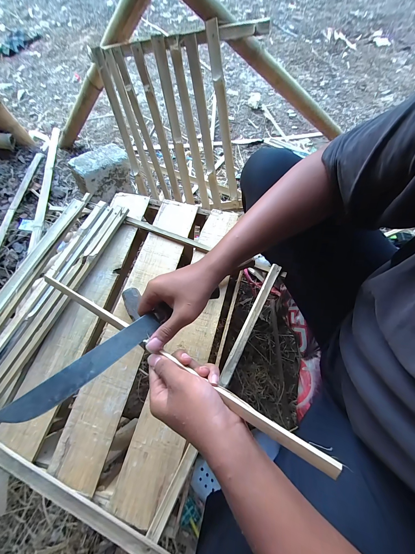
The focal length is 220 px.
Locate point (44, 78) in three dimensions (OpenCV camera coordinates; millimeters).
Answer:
(-929, -1129, 1246)

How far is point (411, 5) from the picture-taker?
1.394 m

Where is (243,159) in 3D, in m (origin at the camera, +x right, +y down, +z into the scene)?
(0.172, -0.561, 1.047)

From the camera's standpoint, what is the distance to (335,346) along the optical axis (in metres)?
0.390

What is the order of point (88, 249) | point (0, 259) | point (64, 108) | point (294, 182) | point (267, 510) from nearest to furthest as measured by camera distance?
1. point (267, 510)
2. point (294, 182)
3. point (88, 249)
4. point (0, 259)
5. point (64, 108)

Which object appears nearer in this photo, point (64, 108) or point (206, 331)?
point (206, 331)

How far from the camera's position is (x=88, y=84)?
74.7cm

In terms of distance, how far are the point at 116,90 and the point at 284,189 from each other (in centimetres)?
66.5

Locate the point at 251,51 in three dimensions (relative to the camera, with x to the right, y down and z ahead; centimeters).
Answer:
(11.3, -58.1, 56.4)

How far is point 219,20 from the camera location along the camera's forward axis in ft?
1.664

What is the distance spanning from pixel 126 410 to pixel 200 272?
607 millimetres

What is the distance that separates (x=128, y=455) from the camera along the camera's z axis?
37.1cm

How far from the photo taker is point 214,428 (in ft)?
0.700

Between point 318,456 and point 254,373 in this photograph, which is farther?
point 254,373

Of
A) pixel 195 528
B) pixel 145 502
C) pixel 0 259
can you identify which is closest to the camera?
pixel 145 502

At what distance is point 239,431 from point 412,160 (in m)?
0.321

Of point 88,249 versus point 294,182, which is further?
point 88,249

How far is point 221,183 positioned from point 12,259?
90.1 centimetres

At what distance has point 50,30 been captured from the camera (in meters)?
1.403

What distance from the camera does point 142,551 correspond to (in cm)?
31.5

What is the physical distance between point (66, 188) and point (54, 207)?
5.37 inches

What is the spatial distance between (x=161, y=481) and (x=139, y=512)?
0.174 ft

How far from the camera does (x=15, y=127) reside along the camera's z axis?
3.089ft
